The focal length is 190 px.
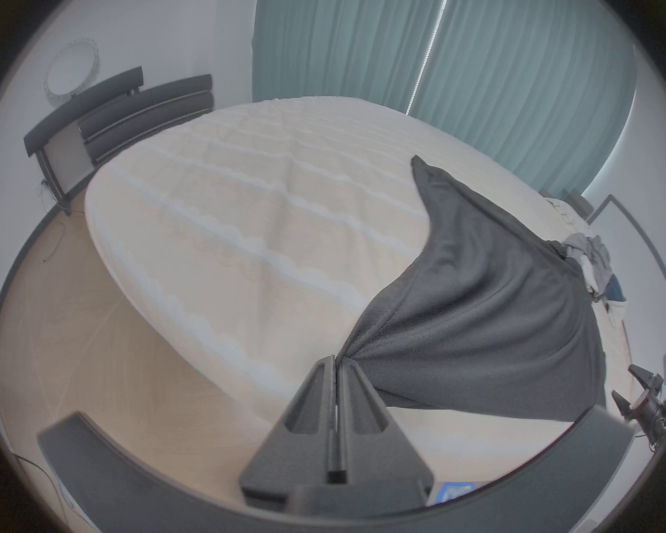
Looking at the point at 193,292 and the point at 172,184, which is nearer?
the point at 193,292

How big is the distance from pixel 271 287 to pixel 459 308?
0.494ft

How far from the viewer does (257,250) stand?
0.144 m

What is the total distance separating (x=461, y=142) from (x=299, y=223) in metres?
1.226

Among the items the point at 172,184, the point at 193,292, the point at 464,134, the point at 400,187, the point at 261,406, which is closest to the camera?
the point at 261,406

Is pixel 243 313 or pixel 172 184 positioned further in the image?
pixel 172 184

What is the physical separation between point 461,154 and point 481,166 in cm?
9.1

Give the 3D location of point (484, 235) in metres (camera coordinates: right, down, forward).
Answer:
(0.203, -0.041, 0.203)

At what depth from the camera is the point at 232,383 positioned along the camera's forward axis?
0.321 feet

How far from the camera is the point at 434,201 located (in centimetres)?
23.3

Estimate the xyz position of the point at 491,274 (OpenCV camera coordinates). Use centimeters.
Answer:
(16.9, 0.9, 16.0)

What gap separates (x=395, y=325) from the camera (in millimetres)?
120

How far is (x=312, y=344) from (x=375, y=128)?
1.869 ft

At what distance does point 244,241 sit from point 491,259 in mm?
260

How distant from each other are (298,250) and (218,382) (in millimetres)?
114

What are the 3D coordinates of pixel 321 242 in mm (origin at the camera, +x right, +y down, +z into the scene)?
(-11, -21, 161)

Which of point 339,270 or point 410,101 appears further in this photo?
point 410,101

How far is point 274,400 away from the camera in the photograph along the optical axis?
0.095 meters

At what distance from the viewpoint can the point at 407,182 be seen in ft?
0.870

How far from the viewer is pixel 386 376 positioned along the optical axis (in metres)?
0.104

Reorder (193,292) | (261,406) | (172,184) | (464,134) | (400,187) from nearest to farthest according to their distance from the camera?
(261,406) → (193,292) → (172,184) → (400,187) → (464,134)

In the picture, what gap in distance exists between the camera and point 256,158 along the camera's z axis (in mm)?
229

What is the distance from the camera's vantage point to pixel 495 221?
0.771 feet
